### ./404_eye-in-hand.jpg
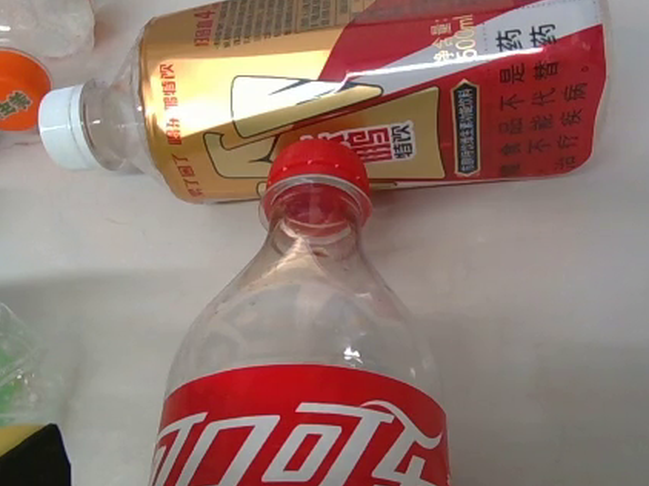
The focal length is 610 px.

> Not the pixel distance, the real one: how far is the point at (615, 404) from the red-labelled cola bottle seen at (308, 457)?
about 0.096m
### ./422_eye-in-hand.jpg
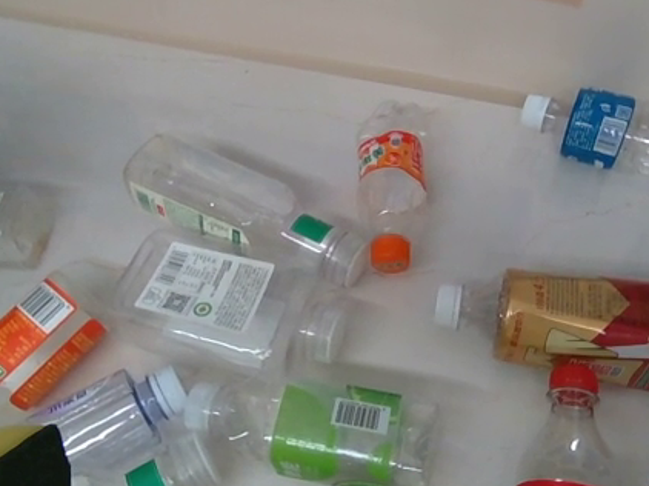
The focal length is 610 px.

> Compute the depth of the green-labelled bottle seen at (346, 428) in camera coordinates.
about 0.356m
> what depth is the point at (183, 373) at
about 0.450m
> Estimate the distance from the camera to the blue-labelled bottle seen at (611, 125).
about 0.485m
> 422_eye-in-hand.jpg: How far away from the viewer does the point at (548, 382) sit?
about 0.419m
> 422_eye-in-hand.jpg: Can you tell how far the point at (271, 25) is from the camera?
about 0.628m
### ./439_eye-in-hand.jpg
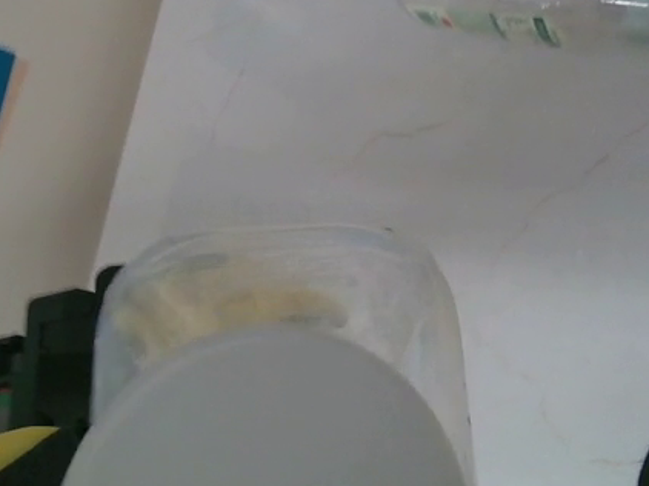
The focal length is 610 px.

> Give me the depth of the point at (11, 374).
about 0.180m
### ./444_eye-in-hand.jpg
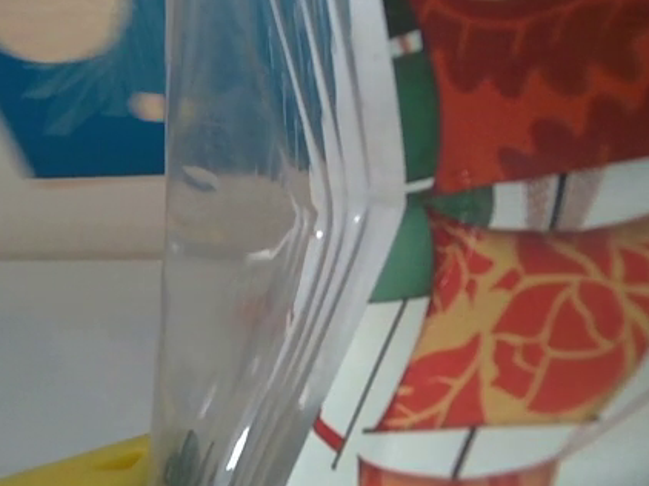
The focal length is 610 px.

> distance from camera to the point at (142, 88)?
about 0.627m
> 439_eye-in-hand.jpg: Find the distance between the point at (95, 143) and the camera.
about 0.808m
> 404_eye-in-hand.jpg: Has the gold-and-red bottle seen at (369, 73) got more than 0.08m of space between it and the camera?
yes
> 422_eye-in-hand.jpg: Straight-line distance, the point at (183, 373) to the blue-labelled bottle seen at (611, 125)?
about 0.392m
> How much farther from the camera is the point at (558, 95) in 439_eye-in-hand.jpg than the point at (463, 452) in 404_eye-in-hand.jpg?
0.243m
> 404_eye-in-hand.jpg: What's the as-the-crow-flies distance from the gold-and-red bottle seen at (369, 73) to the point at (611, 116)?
about 0.106m
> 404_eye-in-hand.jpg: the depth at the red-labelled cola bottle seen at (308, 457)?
about 0.101m
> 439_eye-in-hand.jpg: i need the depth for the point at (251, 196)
about 0.589m
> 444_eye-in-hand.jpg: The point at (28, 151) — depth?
about 0.705m
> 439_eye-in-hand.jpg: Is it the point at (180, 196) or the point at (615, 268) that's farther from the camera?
the point at (180, 196)
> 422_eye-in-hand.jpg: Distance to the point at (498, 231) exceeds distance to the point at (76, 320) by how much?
about 0.076m
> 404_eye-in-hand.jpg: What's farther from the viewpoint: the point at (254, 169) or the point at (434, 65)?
the point at (254, 169)
